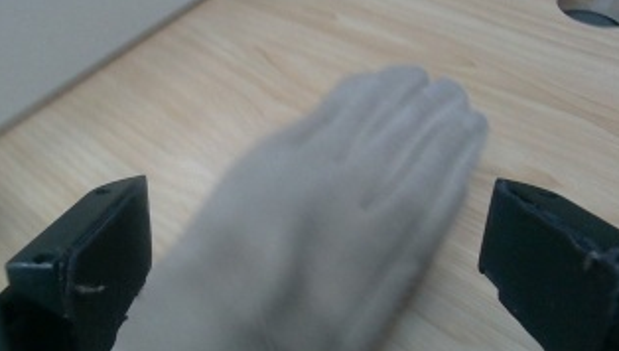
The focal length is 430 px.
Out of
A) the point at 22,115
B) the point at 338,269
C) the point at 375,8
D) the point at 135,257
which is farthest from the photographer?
the point at 375,8

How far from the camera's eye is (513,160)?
22.3 centimetres

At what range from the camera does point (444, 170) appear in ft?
0.666

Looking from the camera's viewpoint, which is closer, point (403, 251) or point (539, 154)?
point (403, 251)

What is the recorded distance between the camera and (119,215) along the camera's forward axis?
79 millimetres

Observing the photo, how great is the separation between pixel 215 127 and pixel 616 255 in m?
0.202

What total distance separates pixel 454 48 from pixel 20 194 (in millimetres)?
268

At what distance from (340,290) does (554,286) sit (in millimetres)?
99

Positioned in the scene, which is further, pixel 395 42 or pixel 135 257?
pixel 395 42

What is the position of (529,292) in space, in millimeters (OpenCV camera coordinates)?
(41, 22, 84)

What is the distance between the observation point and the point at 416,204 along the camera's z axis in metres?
0.191

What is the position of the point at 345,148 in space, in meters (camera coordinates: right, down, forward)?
(0.017, -0.013, 0.206)

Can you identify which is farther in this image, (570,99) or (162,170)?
(570,99)

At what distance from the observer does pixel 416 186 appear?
7.68 inches

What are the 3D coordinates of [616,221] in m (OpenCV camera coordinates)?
(0.136, 0.021, 0.201)

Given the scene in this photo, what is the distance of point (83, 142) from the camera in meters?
0.232

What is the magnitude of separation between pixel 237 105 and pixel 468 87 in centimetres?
13.5

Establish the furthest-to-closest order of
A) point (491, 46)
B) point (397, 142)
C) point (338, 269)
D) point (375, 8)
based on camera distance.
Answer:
1. point (375, 8)
2. point (491, 46)
3. point (397, 142)
4. point (338, 269)

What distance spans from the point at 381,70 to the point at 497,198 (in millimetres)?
190

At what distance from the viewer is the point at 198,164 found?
223 mm

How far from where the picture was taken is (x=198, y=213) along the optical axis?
202 millimetres

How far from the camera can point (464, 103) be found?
0.227 m

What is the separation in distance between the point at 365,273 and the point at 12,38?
8.70 inches
